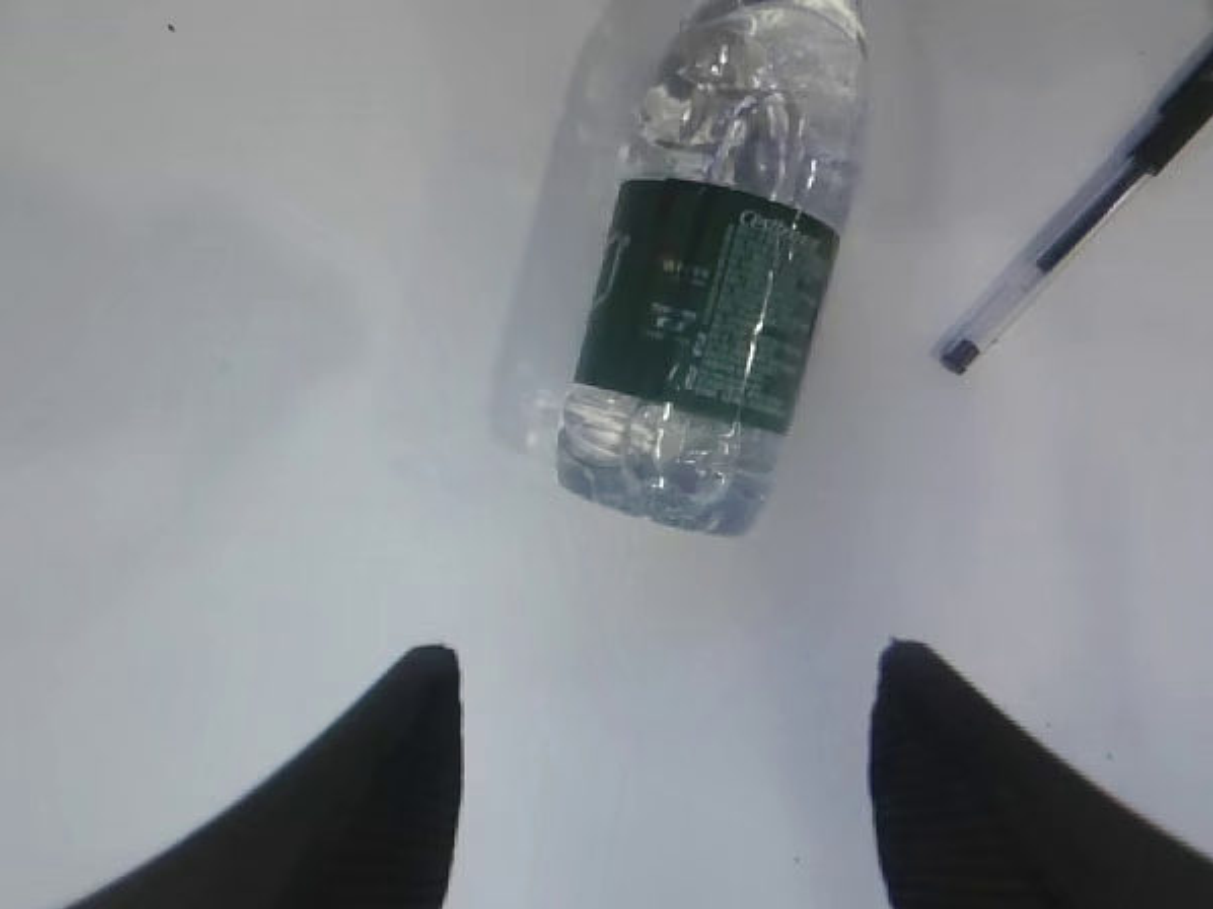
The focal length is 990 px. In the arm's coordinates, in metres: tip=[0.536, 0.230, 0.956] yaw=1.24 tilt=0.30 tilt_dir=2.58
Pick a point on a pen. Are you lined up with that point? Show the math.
Pen: pixel (1134, 171)
Going straight down, the gripper lands at: (615, 515)
Gap right in the image ≈ 0.155 m
Gap up in the image ≈ 0.103 m
Image right, in the arm's axes = (cos(yaw), sin(yaw)) = (cos(1.24), sin(1.24)) = (0.325, 0.946)
Image up, in the arm's axes = (-sin(yaw), cos(yaw)) = (-0.946, 0.325)
Move = gap right × image right + gap up × image up = 0.155 × (0.325, 0.946) + 0.103 × (-0.946, 0.325) = (-0.047, 0.180) m
New position = tip + move = (0.536, 0.230) + (-0.047, 0.180) = (0.489, 0.410) m
Distance to move = √((-0.047)² + 0.180²) = 0.186 m
Lined up (within 0.02 m)? 0.186 ≥ 0.02, so no
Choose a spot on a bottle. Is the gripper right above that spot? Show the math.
Bottle: pixel (708, 305)
Going straight down, the gripper lands at: (615, 515)
Gap right in the image ≈ 0.021 m
Gap up in the image ≈ 0.059 m
Image right, in the arm's axes = (cos(yaw), sin(yaw)) = (cos(1.24), sin(1.24)) = (0.325, 0.946)
Image up, in the arm's axes = (-sin(yaw), cos(yaw)) = (-0.946, 0.325)
Move = gap right × image right + gap up × image up = 0.021 × (0.325, 0.946) + 0.059 × (-0.946, 0.325) = (-0.049, 0.039) m
New position = tip + move = (0.536, 0.230) + (-0.049, 0.039) = (0.487, 0.269) m
Distance to move = √((-0.049)² + 0.039²) = 0.063 m
Lined up (within 0.02 m)? 0.063 ≥ 0.02, so no
